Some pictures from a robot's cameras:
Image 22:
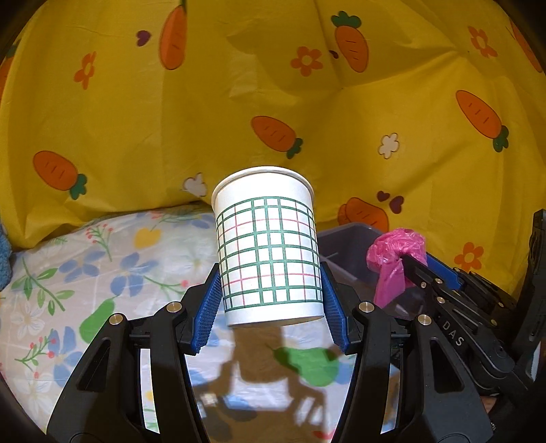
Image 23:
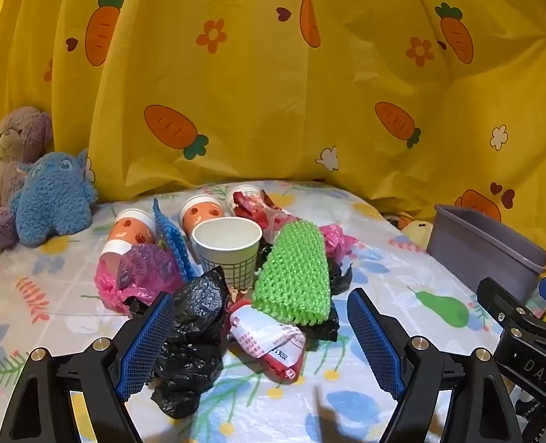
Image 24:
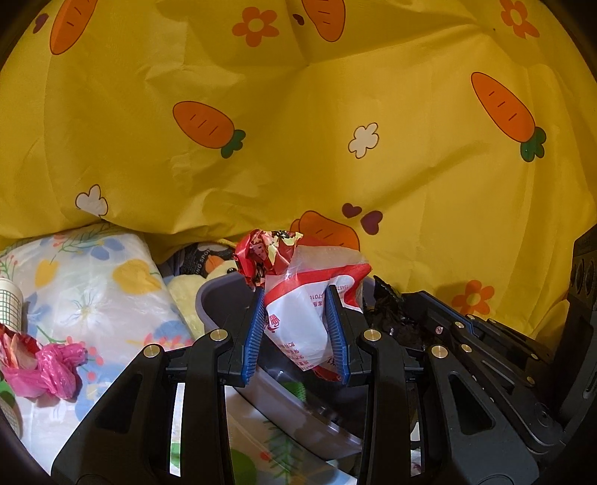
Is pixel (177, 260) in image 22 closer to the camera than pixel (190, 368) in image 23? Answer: No
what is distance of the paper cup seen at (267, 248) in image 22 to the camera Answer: ~9.2cm
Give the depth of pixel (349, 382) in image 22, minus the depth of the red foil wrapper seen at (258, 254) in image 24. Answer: 6.0cm
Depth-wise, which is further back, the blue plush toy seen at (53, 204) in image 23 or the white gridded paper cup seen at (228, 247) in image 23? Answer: The blue plush toy
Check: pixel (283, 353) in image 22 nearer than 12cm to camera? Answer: No
